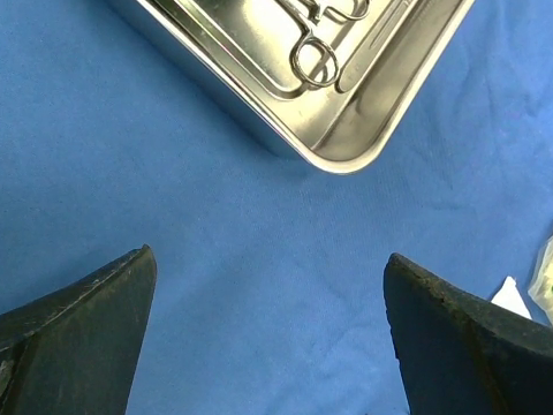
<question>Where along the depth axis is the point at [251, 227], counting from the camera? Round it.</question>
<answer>23 cm</answer>
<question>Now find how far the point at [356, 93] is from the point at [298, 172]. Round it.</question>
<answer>6 cm</answer>
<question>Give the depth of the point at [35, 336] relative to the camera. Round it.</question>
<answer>8 cm</answer>
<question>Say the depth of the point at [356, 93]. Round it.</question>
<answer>26 cm</answer>
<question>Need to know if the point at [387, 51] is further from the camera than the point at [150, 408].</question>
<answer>yes</answer>
